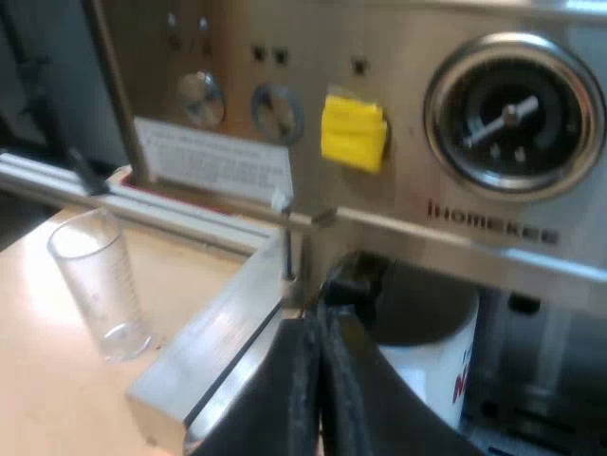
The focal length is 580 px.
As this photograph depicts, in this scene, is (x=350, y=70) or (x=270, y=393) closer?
(x=270, y=393)

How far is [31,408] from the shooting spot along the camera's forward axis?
43.7cm

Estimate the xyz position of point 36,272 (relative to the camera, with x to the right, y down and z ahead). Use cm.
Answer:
(-26.8, 3.3, 56.8)

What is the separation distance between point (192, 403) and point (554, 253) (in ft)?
0.874

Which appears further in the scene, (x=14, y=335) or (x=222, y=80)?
(x=14, y=335)

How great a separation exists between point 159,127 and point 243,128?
4.6 centimetres

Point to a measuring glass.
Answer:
(100,285)

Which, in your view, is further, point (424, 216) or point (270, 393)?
point (424, 216)

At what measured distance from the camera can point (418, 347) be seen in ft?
0.903

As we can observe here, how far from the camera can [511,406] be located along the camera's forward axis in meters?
0.353

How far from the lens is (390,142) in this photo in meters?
0.190

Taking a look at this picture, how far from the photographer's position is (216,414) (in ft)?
1.191

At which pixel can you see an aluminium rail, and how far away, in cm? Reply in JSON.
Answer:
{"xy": [213, 347], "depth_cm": 41.3}

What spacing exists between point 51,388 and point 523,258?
0.392 m

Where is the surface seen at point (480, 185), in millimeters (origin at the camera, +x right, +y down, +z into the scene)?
(52, -16, 179)

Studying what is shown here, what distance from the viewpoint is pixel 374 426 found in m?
0.078

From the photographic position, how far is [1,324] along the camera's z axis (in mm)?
513

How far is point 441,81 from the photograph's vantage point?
6.58 inches
